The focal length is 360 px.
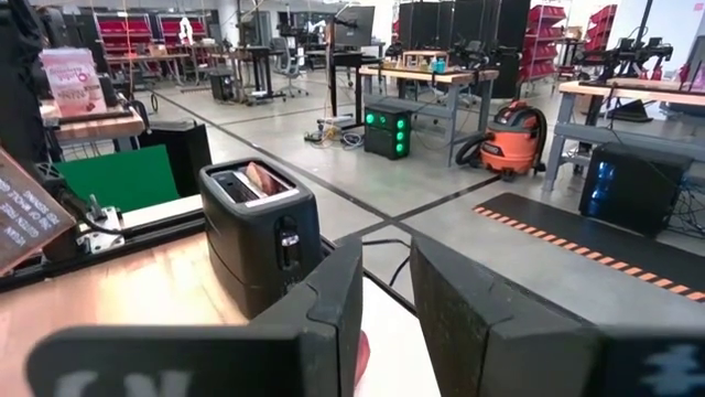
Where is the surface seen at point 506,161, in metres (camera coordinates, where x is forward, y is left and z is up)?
(3.057, -1.336, 0.298)

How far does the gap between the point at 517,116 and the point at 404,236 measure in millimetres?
1628

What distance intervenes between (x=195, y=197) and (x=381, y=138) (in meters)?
2.96

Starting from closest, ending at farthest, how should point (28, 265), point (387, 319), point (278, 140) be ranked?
1. point (387, 319)
2. point (28, 265)
3. point (278, 140)

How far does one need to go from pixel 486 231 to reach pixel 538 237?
12.18 inches

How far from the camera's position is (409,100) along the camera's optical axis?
146.44 inches

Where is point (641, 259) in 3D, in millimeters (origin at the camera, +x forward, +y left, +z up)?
(1990, -1637, -356)

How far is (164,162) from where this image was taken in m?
1.79

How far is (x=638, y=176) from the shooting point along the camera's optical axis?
220.5 centimetres

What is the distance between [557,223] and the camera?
93.98 inches

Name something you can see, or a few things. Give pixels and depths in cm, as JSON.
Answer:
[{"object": "orange shop vacuum", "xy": [518, 136], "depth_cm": 296.5}, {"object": "grey concrete floor", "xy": [441, 165], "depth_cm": 340.9}]

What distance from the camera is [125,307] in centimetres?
51.3

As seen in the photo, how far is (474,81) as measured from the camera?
332.1cm

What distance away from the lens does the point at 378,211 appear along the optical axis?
260.7 centimetres

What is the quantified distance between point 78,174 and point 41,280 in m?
1.26

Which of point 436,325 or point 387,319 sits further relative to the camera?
point 387,319

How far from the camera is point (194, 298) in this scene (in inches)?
20.72

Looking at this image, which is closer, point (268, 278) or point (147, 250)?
point (268, 278)
